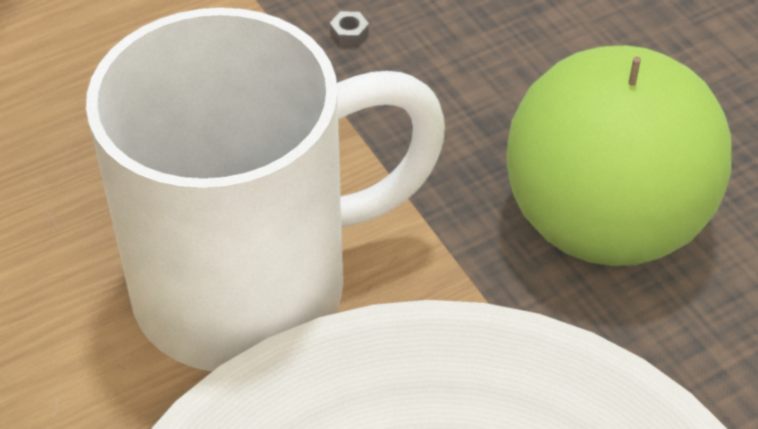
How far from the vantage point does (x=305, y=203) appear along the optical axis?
39.3 centimetres

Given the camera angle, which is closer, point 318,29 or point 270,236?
point 270,236

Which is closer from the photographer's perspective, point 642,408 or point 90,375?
point 642,408

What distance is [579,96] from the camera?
0.43 metres

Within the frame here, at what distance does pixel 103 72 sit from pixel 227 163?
7.6 centimetres

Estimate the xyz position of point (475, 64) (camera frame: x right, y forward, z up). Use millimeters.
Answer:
(37, 528, 57)

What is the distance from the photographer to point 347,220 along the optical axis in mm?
450

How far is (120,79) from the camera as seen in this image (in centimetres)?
40.8

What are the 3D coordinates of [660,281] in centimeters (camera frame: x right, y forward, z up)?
(9.4, 46.3, -2.3)

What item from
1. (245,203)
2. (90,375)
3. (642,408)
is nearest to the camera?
(245,203)

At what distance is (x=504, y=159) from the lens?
49.8 centimetres

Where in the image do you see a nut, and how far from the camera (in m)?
[346, 23], 0.539 m

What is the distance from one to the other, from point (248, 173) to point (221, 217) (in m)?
0.02

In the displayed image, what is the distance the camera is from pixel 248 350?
0.42 m

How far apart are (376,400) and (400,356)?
0.02 meters

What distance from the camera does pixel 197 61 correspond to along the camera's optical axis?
1.397ft

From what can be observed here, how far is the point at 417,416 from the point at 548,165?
8.7 centimetres

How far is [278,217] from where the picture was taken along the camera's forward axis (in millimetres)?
389
